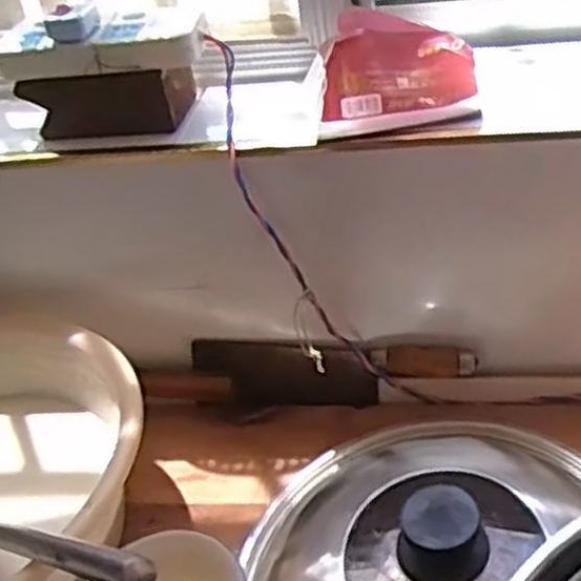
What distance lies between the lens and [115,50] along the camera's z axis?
0.751 meters

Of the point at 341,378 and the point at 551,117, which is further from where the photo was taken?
the point at 341,378

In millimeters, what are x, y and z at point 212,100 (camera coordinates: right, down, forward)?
(-77, -193, 845)

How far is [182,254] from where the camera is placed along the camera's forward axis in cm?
86.9

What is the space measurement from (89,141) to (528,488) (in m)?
0.519

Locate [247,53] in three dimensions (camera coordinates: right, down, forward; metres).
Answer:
(-0.041, -0.229, 0.797)

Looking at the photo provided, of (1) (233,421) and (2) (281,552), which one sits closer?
(2) (281,552)

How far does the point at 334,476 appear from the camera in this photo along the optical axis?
77.9 centimetres

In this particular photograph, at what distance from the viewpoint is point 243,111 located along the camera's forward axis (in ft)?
2.704

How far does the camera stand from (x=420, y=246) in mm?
856

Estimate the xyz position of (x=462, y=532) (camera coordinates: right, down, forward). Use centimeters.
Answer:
(12.7, 17.8, 61.2)

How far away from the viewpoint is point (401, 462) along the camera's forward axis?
0.757 meters

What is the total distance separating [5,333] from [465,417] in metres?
0.492

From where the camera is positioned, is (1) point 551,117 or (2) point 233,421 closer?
(1) point 551,117

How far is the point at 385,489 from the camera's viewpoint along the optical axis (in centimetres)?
72.0

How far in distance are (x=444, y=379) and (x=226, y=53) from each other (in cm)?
37.8

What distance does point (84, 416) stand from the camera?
0.853 metres

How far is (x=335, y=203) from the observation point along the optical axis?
0.807 meters

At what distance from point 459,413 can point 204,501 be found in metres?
0.262

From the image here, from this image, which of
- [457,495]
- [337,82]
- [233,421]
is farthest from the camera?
[233,421]

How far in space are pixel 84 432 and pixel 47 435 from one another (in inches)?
1.31

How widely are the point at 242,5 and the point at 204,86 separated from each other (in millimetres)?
124

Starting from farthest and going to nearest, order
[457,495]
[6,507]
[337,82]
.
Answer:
[6,507], [337,82], [457,495]
